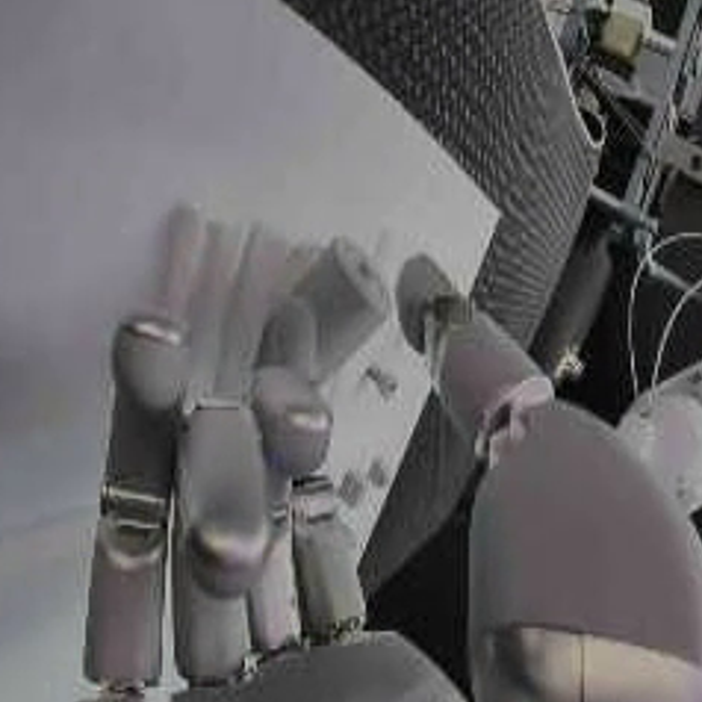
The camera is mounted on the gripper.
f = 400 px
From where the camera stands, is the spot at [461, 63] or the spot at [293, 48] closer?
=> the spot at [293, 48]
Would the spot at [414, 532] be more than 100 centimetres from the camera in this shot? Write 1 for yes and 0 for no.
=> 0
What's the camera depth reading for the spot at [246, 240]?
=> approximately 15.4 centimetres
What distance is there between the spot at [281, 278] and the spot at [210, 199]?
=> approximately 4.9 centimetres
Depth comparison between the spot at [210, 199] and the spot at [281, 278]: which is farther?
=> the spot at [281, 278]
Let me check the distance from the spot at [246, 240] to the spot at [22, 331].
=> approximately 8.6 centimetres
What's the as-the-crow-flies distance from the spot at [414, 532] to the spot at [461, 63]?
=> approximately 53.3 centimetres
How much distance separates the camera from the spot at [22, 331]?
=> approximately 9.9 centimetres
